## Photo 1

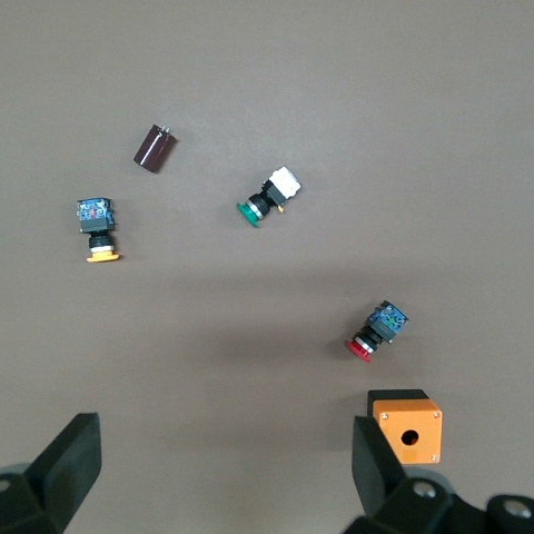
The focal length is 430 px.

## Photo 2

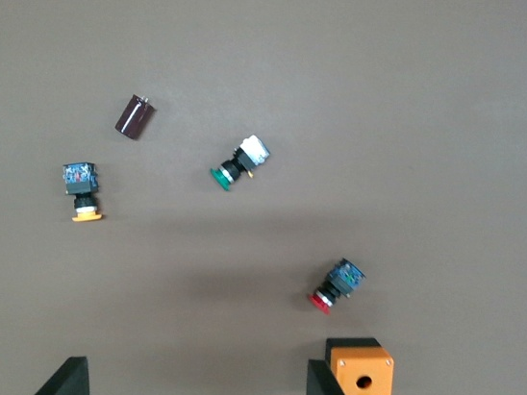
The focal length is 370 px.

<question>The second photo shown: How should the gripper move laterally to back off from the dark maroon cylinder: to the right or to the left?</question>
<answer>right</answer>
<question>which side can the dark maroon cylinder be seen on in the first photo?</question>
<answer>left</answer>
